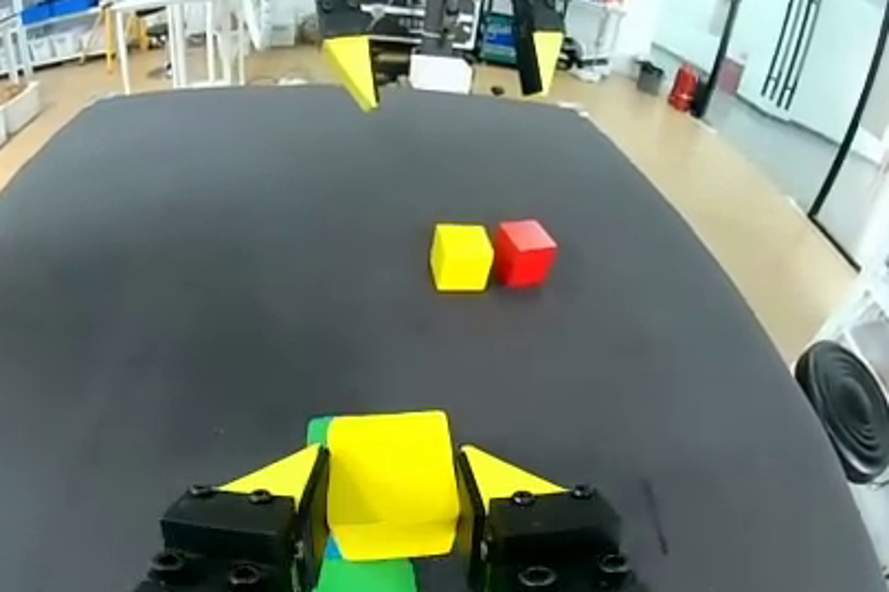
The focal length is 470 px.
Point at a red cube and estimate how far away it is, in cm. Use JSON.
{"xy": [523, 251], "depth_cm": 28.3}
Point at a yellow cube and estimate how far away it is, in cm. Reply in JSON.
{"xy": [462, 255], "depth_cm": 27.5}
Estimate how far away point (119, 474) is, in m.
0.17
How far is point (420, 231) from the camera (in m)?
0.33
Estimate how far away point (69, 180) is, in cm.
33.9
